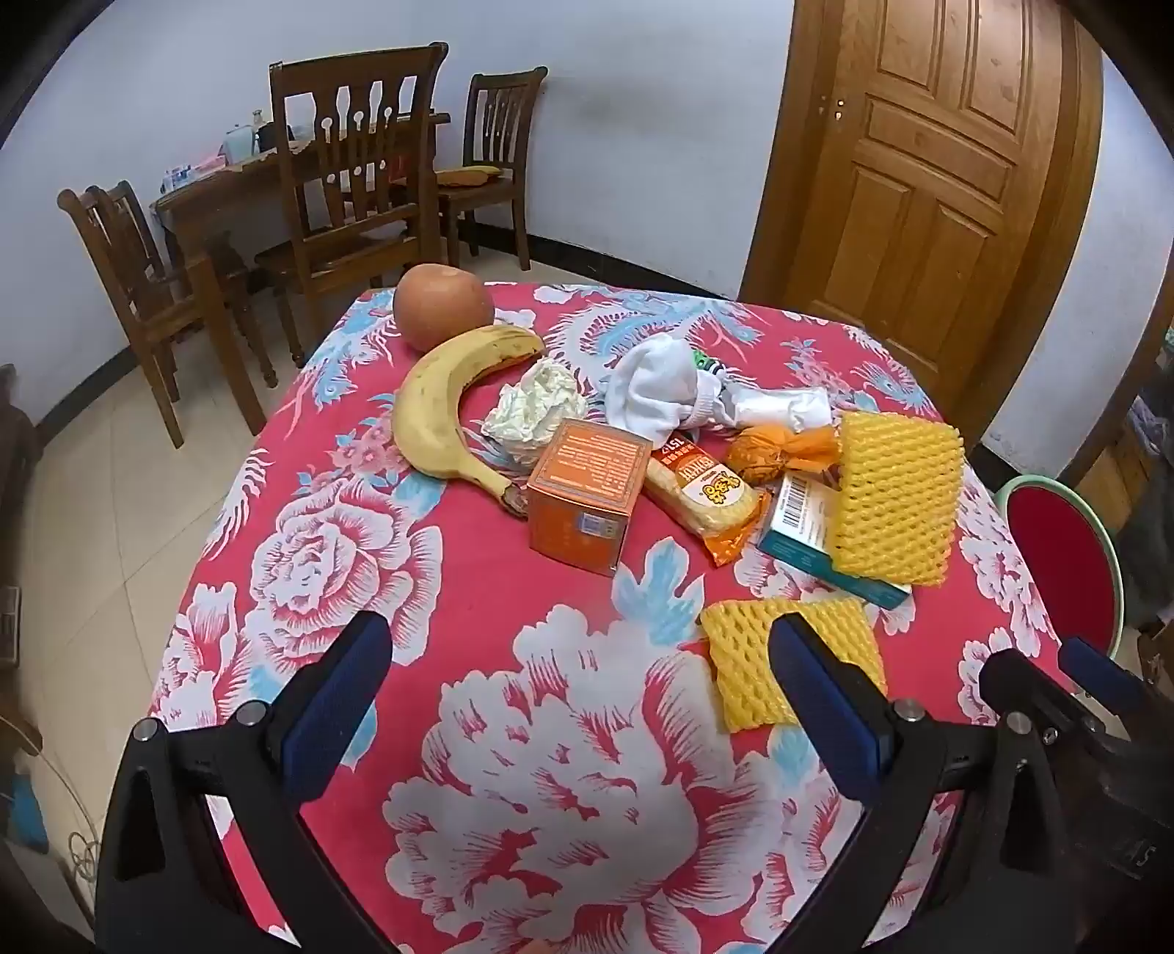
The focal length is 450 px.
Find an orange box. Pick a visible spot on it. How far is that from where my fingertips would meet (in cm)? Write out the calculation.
Where the fingertips would meet: pixel (583, 604), depth ≈ 13.1 cm
Orange box: pixel (584, 496), depth ≈ 18.0 cm
Ahead = object depth - fingertip depth = 18.0 - 13.1 = 4.9 cm
Right of the fingertips ≈ 0.0 cm
Down from the fingertips ≈ -3.1 cm
Total distance = √(ahead² + right² + down²) = √(4.9² + 0.0² + (-3.1)²) = 5.8 cm
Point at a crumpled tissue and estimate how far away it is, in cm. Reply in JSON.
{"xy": [533, 404], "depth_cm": 22.7}
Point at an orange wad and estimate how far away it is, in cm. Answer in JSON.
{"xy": [767, 452], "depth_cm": 24.1}
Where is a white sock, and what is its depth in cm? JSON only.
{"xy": [661, 390], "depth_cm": 21.9}
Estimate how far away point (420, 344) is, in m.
0.299
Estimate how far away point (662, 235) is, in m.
1.449
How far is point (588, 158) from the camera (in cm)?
139.5
